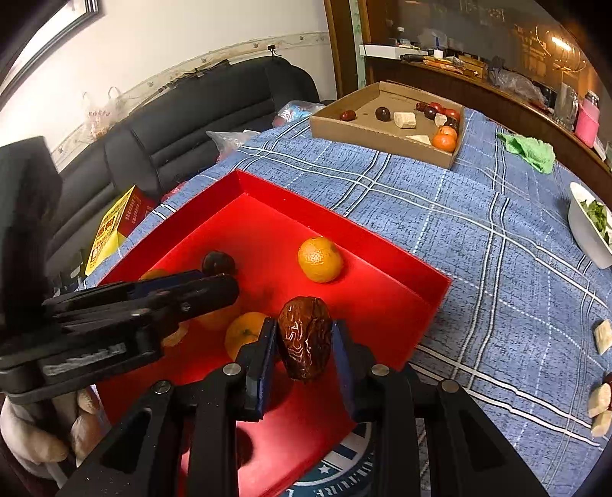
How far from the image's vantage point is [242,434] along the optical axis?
0.119m

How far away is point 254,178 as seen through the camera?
0.732 ft

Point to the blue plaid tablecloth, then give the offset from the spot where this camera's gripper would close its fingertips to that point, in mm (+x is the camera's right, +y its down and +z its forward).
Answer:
(477, 244), offset (164, -54, 47)

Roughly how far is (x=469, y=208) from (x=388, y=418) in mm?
244

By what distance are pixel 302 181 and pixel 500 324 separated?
0.816ft

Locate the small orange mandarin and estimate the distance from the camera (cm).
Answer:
(244, 332), 13.1 cm

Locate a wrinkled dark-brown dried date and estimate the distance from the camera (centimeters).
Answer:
(305,337), 10.7 centimeters

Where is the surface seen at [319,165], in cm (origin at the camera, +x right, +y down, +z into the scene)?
(2.2, -12.5, 28.0)

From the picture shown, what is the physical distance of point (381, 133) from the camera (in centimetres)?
24.7

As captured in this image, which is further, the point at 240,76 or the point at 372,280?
the point at 240,76

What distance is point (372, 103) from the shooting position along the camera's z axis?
0.399m

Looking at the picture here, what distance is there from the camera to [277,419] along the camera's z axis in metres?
0.123

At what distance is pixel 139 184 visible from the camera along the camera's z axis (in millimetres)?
783

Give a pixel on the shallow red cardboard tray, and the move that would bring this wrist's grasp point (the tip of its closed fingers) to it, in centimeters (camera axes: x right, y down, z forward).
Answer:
[344, 233], offset (3.2, -6.0, 5.2)

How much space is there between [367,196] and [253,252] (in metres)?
0.129

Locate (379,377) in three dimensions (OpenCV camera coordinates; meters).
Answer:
(0.027, 0.040, 0.072)

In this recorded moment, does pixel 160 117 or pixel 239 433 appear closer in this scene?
pixel 239 433

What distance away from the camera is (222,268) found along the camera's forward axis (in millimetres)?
179

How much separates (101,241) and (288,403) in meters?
0.849

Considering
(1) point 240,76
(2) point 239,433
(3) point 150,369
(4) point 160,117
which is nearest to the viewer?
(2) point 239,433

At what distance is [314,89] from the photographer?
1.006m
